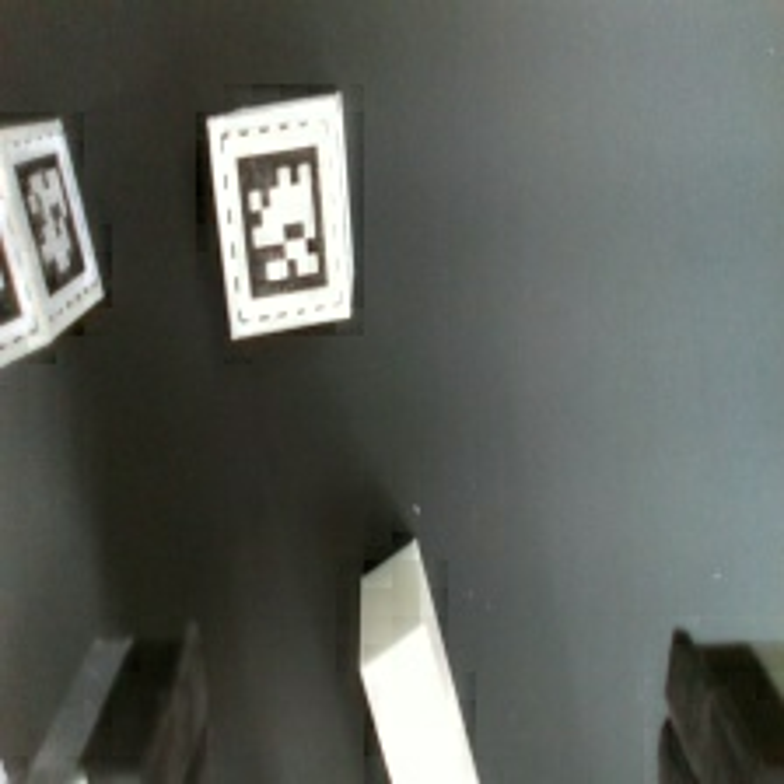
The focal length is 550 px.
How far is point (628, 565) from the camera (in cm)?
19.1
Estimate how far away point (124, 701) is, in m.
0.072
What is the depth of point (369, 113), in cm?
16.3
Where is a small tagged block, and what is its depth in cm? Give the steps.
Position in the image: (278, 169)
Edge pixels: (217, 223), (346, 210)
Span in pixels = √((346 - 217)² + (223 - 210)²) = 130 px
Actual span ≈ 3.2 cm
Distance = focal length · actual span / span in pixels = 550 · 3.2 / 130 = 13.5 cm
